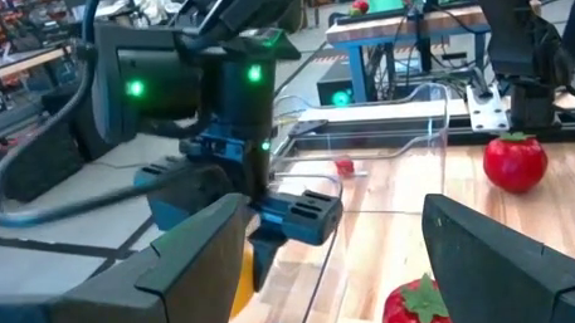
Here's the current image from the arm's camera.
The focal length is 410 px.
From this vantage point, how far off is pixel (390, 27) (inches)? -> 58.2
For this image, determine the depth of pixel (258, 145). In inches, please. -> 11.9
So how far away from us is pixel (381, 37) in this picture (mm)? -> 1513
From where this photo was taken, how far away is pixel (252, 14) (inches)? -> 10.7
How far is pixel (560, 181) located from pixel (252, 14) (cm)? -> 41.5
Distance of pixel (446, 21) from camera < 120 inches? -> Yes.
